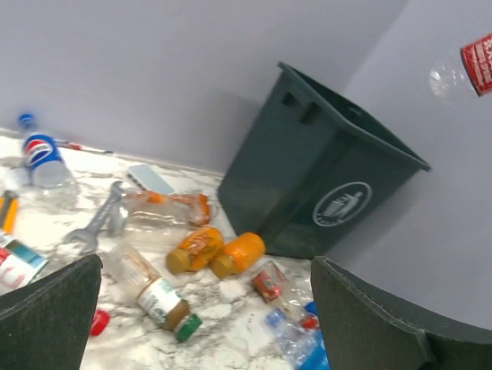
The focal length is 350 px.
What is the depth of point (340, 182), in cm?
68.1
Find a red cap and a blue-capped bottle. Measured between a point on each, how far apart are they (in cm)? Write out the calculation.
Red cap: pixel (102, 318), depth ≈ 43.9 cm
Blue-capped bottle: pixel (44, 162), depth ≈ 57.0 cm
Difference in the image plane ≈ 25.9 cm
Depth difference = 57.0 − 43.9 = 13.1 cm
Distance = √(difference in the image plane² + depth difference²) = √(25.9² + 13.1²) = 29.0 cm
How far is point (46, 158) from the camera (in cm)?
57.6
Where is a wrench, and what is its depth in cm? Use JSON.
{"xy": [88, 233], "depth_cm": 57.1}
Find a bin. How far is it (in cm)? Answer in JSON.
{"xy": [317, 162], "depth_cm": 63.2}
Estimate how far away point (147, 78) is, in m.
0.73
